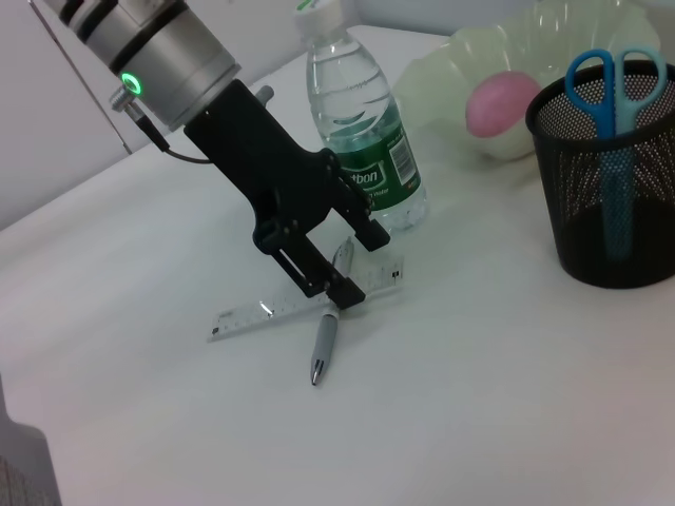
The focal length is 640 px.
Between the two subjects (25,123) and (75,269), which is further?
(25,123)

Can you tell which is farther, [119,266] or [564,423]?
[119,266]

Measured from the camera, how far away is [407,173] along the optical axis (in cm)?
46.7

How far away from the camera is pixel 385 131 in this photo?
445mm

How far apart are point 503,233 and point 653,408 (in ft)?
0.563

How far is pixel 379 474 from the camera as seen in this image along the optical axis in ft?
1.090

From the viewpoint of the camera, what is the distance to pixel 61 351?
53.8 centimetres

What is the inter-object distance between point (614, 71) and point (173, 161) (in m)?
0.566

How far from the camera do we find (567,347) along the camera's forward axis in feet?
1.158

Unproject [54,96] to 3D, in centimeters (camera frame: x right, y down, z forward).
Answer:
(-35.9, -19.6, 79.7)

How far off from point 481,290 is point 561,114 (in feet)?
0.386

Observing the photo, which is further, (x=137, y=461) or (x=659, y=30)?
(x=659, y=30)

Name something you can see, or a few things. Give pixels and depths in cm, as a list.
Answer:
- bottle (361, 142): 44.4 cm

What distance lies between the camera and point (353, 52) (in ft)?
1.402

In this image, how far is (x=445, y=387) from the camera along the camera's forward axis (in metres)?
0.361

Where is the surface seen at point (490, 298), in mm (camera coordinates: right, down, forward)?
(92, 28, 403)

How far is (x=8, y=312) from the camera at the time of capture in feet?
2.067

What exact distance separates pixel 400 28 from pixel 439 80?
32.5 cm
